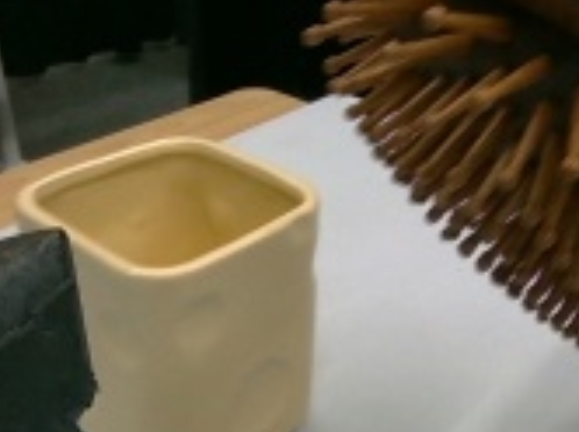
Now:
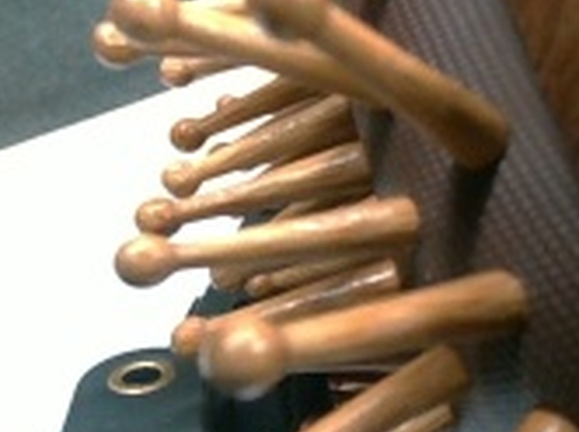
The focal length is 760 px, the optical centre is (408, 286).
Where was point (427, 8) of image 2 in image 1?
out of view
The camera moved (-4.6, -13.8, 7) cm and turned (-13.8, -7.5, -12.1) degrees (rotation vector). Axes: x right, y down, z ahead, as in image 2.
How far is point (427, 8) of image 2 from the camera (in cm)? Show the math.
Match in image 1: out of view, so can't triangulate
Depth by eye ≈ 7.0 cm
